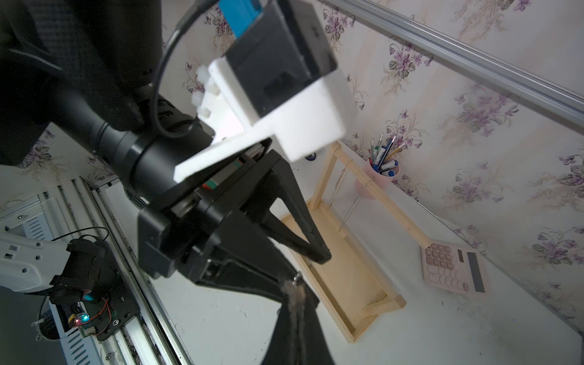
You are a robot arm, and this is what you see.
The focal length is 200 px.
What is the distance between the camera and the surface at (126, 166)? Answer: about 124 millimetres
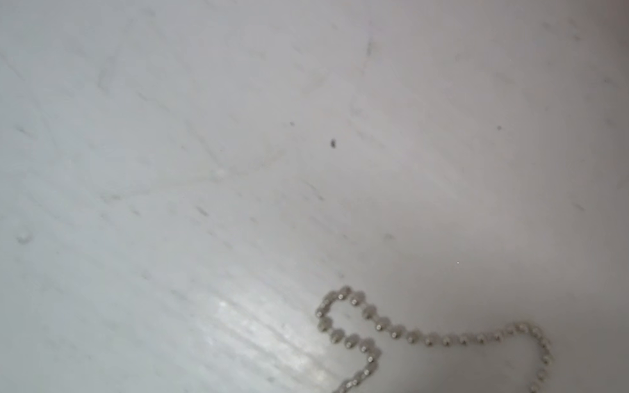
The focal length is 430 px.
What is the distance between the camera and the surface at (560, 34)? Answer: about 79 millimetres
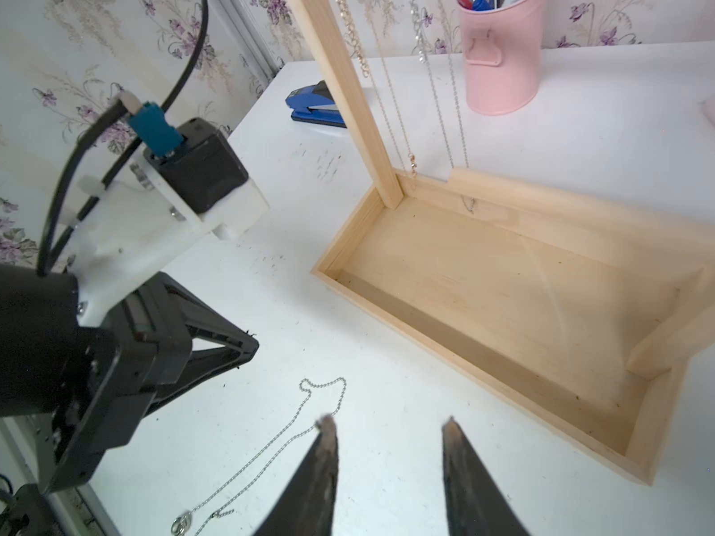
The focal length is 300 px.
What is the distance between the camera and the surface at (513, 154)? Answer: about 338 millimetres
